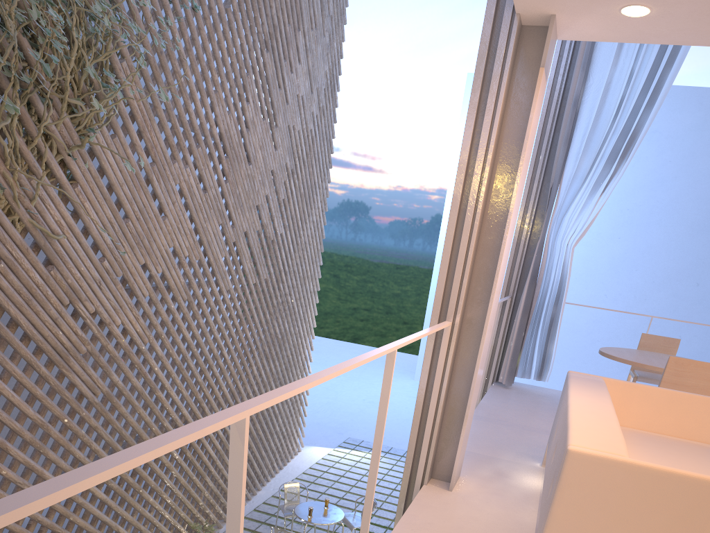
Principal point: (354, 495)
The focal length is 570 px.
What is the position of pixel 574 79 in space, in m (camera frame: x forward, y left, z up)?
(2.59, -1.00, 1.89)

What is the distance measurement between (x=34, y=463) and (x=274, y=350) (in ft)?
9.17

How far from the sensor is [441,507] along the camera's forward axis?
5.31 ft

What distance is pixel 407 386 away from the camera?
9.37m

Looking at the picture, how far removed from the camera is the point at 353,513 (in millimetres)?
4256

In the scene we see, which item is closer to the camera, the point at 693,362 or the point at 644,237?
the point at 693,362

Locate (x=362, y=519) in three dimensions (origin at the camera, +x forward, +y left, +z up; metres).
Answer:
(1.22, -0.02, -0.05)

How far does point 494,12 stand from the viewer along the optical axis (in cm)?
130

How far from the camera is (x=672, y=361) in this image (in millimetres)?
2216

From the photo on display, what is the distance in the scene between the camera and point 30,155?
1.87 metres

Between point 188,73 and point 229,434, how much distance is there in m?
2.05

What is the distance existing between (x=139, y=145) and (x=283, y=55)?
1770 mm

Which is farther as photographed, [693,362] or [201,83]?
[201,83]

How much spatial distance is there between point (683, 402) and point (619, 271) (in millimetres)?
7662

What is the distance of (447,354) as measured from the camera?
161cm

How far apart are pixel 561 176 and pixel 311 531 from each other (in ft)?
9.03

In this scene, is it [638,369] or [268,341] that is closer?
[638,369]

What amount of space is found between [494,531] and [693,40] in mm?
1218

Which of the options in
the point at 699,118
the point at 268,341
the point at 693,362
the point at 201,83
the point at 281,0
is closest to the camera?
the point at 693,362

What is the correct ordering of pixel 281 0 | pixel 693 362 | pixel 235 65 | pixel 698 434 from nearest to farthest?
pixel 698 434
pixel 693 362
pixel 235 65
pixel 281 0

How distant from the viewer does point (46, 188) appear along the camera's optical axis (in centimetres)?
198

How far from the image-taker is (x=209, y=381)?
11.6ft

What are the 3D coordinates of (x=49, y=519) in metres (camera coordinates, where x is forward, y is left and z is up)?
(2.44, 1.30, -0.10)
